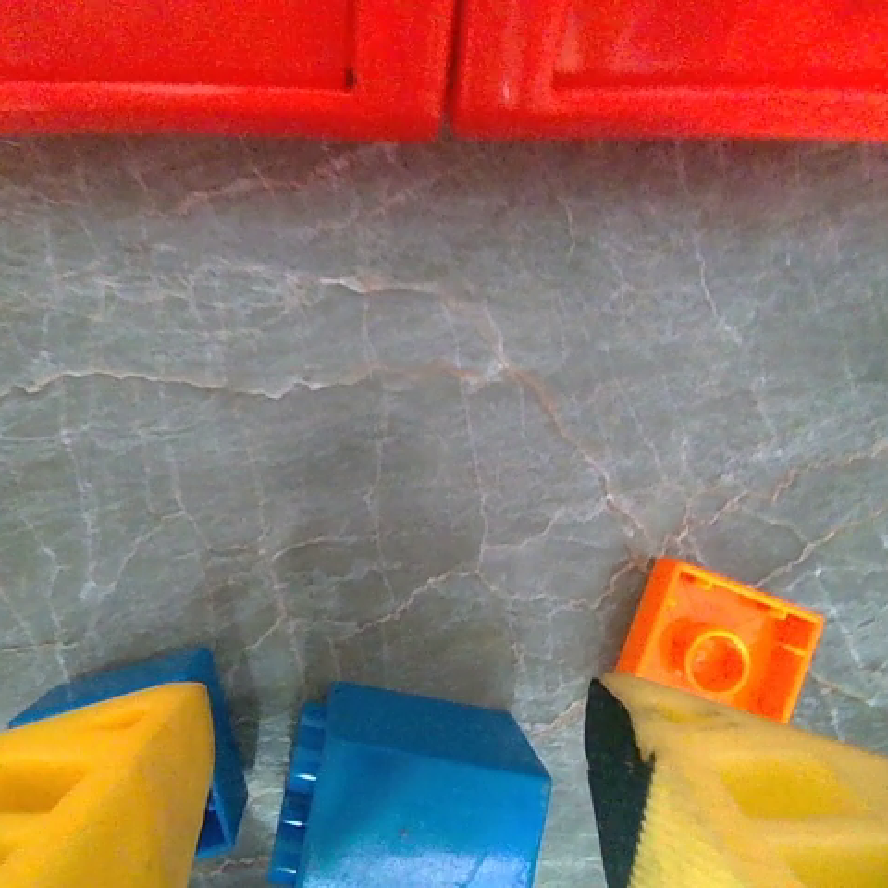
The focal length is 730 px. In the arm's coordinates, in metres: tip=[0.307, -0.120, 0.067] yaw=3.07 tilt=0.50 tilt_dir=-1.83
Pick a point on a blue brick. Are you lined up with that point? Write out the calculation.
Blue brick: at (422, 777)
Spot straight below the gripper: (369, 627)
Offset right in the image ≈ 0.006 m
Offset up in the image ≈ -0.019 m
Image right, in the arm's axes = (cos(yaw), sin(yaw)) = (cos(3.07), sin(3.07)) = (-0.997, 0.072)
Image up, in the arm's axes = (-sin(yaw), cos(yaw)) = (-0.072, -0.997)
Move = offset right * image right + offset up * image up = 0.006 * (-0.997, 0.072) + (-0.019) * (-0.072, -0.997) = (-0.005, 0.019) m
Target = tip + move = (0.307, -0.120) + (-0.005, 0.019) = (0.302, -0.101) m
Distance to move = sqrt((-0.005)^2 + 0.019^2) = 0.01965 m
Lined up (within 0.02 m)? 0.01965 < 0.02, so yes
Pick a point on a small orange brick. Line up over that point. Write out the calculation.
Small orange brick: at (722, 641)
Spot straight below the gripper: (369, 627)
Offset right in the image ≈ 0.067 m
Offset up in the image ≈ -0.002 m
Image right, in the arm's axes = (cos(yaw), sin(yaw)) = (cos(3.07), sin(3.07)) = (-0.997, 0.072)
Image up, in the arm's axes = (-sin(yaw), cos(yaw)) = (-0.072, -0.997)
Move = offset right * image right + offset up * image up = 0.067 * (-0.997, 0.072) + (-0.002) * (-0.072, -0.997) = (-0.067, 0.007) m
Target = tip + move = (0.307, -0.120) + (-0.067, 0.007) = (0.240, -0.113) m
Distance to move = sqrt((-0.067)^2 + 0.007^2) = 0.067 m
Lined up already (within 0.02 m)? 0.067 >= 0.02, so no
